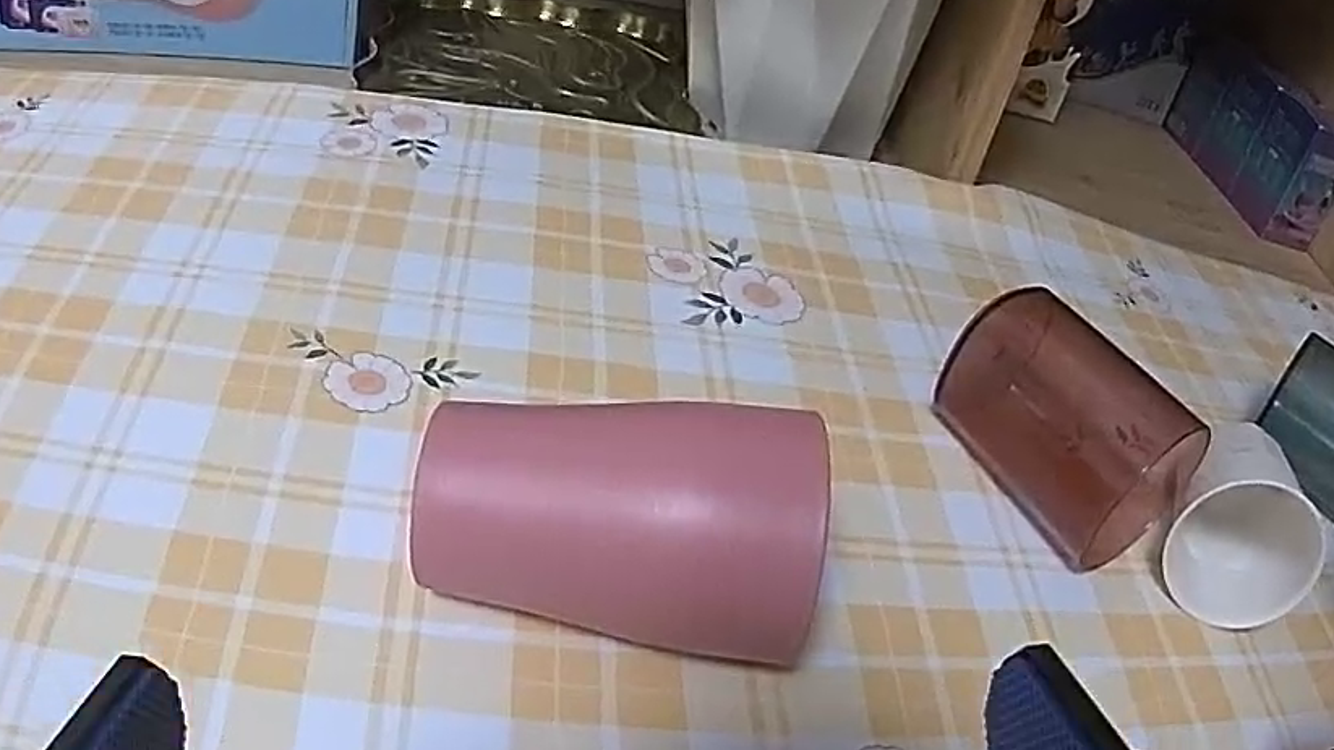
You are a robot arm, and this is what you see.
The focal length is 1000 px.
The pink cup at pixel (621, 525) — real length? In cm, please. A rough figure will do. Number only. 11
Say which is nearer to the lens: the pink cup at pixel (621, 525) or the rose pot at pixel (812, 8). pink cup
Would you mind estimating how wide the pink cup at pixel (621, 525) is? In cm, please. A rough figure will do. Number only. 6
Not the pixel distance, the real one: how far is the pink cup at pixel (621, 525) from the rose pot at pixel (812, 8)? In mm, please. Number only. 351
